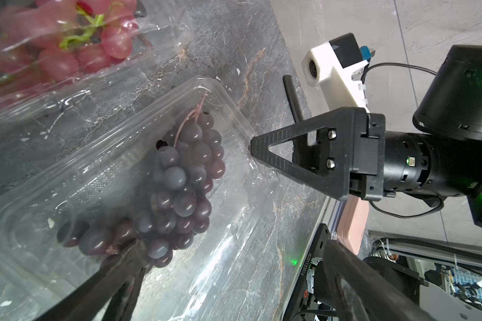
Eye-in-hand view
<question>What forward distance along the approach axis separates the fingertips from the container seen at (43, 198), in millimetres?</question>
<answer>44</answer>
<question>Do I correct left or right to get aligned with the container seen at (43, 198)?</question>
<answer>left</answer>
